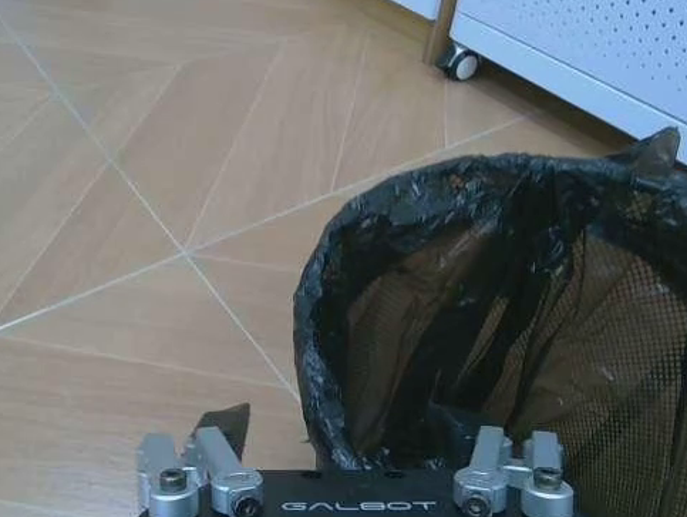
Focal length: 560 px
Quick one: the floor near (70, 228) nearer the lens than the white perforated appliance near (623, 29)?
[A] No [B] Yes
B

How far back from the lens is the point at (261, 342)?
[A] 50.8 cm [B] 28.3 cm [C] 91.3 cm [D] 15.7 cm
A

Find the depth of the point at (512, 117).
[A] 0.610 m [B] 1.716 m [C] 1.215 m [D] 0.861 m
D

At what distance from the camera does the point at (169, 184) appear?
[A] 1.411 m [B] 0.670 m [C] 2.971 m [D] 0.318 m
B

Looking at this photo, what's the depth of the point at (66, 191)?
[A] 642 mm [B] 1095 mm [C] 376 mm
A

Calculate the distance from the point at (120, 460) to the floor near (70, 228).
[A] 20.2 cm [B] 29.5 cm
B

